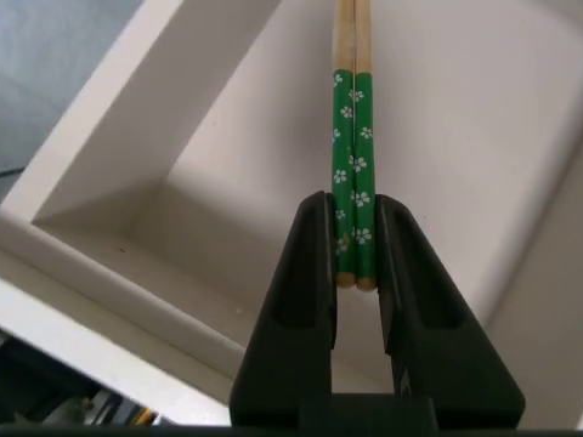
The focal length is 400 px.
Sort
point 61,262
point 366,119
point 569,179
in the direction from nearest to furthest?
point 366,119
point 61,262
point 569,179

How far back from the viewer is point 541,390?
240 millimetres

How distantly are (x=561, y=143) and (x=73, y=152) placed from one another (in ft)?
1.344

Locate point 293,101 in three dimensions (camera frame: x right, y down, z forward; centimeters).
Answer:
(0.2, -10.9, 36.8)

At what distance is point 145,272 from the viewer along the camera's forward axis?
272mm

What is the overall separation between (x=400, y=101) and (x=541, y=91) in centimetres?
14.5

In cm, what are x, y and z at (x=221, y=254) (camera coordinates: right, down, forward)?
(-6.3, 3.2, 36.6)

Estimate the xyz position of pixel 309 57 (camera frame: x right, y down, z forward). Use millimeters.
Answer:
(17, -151, 369)

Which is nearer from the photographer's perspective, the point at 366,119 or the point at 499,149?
the point at 366,119

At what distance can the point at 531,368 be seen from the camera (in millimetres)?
258

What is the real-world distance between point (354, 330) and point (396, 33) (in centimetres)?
28.1

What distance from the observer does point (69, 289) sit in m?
0.218

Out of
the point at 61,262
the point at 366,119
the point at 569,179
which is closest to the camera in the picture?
the point at 366,119

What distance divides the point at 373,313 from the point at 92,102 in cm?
25.8

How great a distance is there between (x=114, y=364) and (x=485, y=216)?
0.321 metres

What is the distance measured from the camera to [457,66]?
37.1 cm

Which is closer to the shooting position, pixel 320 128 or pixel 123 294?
pixel 123 294

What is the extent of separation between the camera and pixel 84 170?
24.7 cm

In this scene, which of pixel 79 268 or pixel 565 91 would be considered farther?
pixel 565 91

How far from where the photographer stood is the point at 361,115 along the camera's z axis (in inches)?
5.71

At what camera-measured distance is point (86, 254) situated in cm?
23.3

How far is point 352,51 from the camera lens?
0.156m

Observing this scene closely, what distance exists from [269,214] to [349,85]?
0.228 metres
